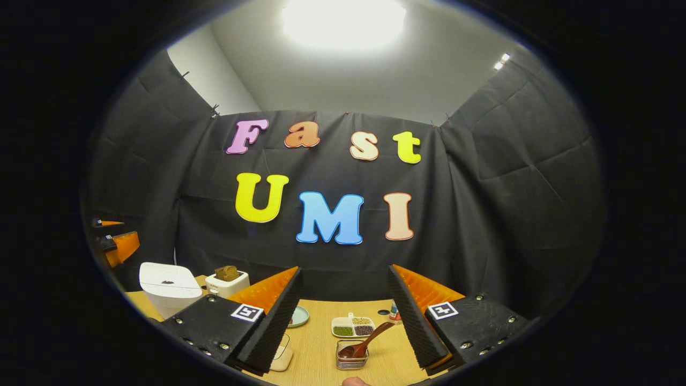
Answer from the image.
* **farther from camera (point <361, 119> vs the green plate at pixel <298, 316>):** Point <361, 119>
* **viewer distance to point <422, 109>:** 2072 mm
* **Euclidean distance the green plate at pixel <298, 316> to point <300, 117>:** 1345 mm
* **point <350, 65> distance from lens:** 1575 mm
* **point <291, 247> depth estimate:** 858 mm
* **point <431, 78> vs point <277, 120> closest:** Point <277, 120>
